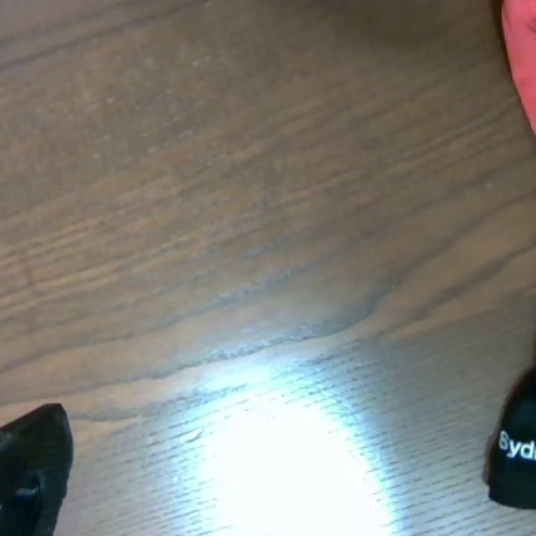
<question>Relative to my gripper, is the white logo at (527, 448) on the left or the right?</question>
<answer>right</answer>
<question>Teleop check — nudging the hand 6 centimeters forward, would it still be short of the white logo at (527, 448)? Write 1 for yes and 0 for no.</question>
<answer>1</answer>
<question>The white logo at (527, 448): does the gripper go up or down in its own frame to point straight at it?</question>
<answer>down</answer>
